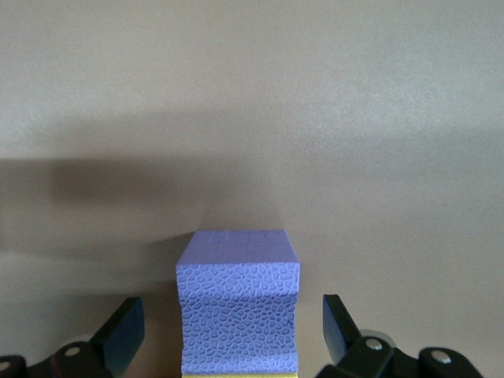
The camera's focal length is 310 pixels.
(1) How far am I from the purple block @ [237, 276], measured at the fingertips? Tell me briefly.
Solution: About 27 mm from the purple block.
